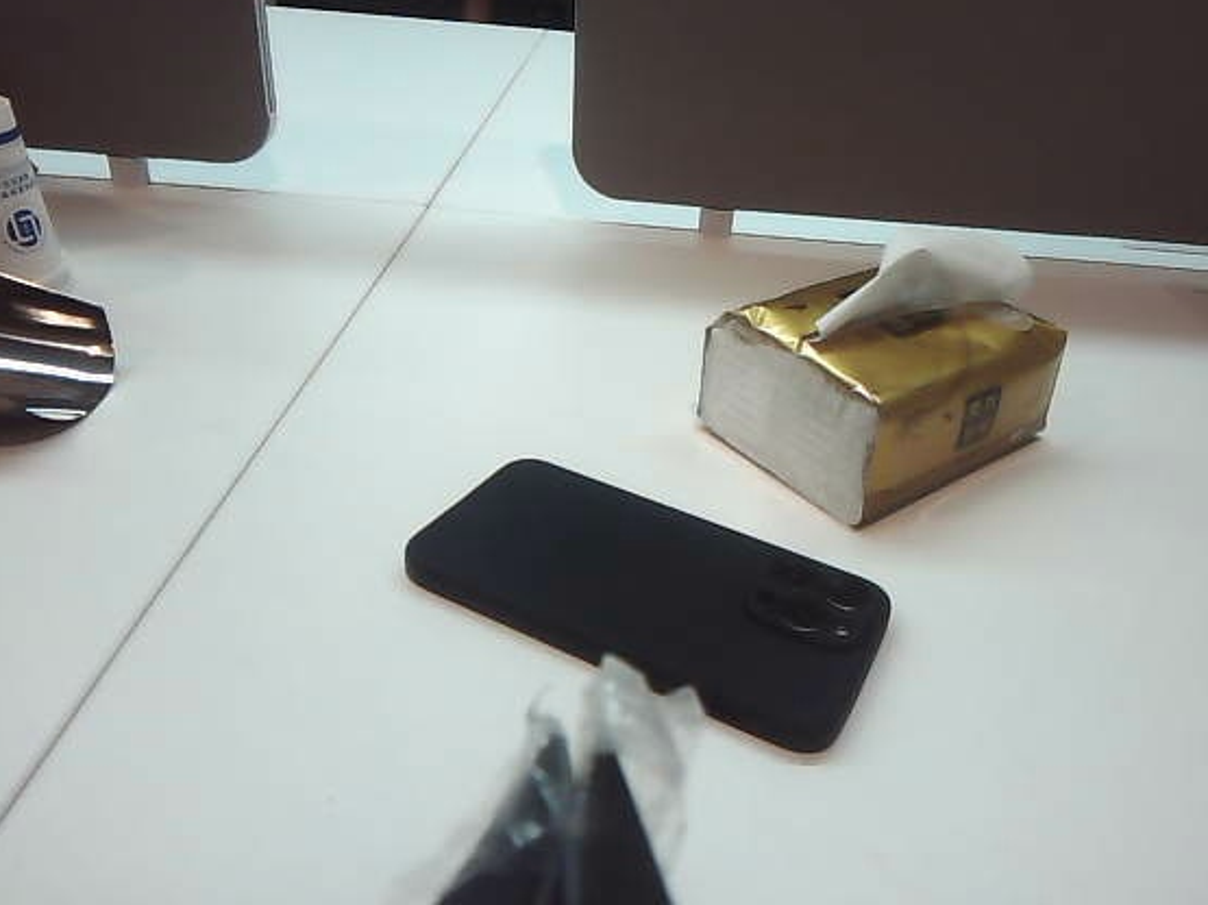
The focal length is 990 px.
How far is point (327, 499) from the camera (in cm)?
38.7
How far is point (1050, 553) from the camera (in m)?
0.394
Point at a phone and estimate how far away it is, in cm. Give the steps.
Position in the image: (649, 599)
Endpoints: (454, 506), (864, 681)
Size in the image = sqrt((864 - 454)^2 + (681 - 506)^2) = 446 px
Real size: about 16.2 cm
Depth = focal length * real size / size in the image = 990 * 16.2 / 446 = 36.0 cm
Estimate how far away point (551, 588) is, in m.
0.337
